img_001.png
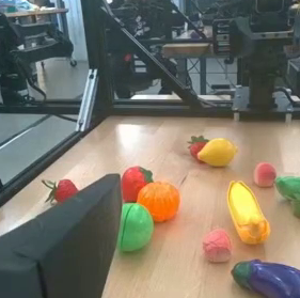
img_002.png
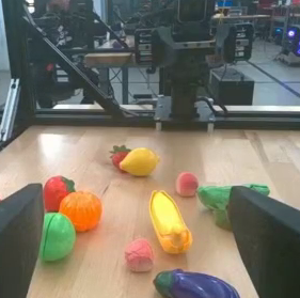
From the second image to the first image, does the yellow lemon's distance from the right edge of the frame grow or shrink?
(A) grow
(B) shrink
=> (B) shrink
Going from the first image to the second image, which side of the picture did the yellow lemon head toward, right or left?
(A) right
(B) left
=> (B) left
